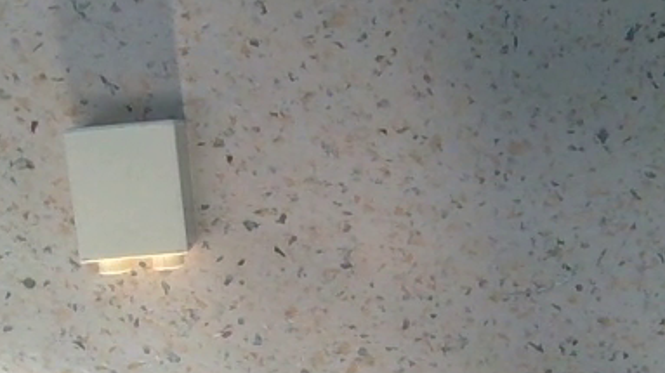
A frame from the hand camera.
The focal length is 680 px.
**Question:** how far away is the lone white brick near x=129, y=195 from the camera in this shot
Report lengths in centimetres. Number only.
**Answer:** 19

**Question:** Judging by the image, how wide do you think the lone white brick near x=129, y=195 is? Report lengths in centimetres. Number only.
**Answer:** 3

